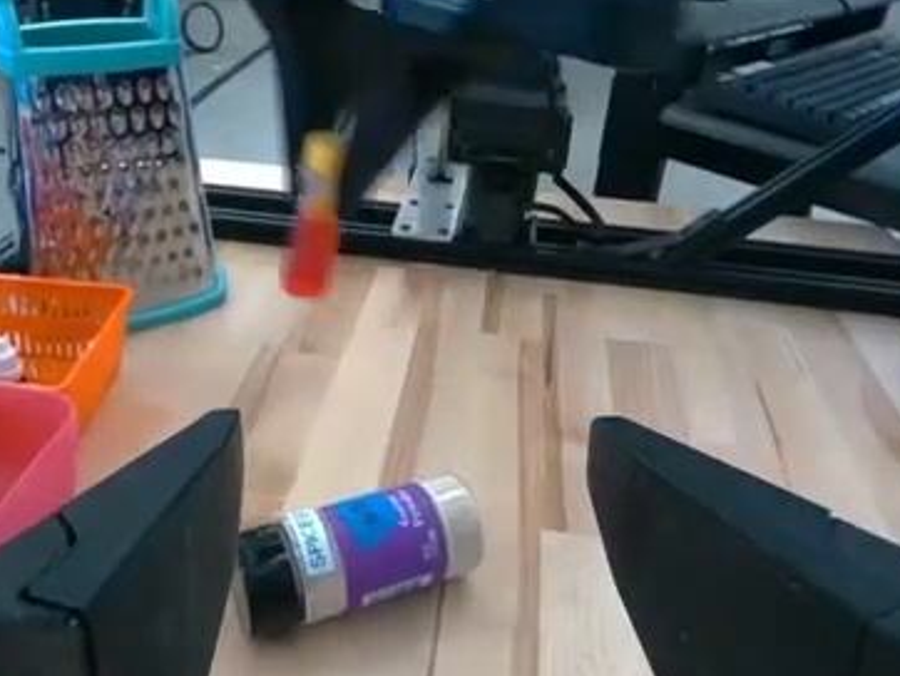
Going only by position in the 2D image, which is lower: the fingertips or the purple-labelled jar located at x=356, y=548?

The purple-labelled jar located at x=356, y=548.

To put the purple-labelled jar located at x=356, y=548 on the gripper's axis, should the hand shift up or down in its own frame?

Down.

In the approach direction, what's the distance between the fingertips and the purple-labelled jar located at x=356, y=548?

Roughly 191mm.

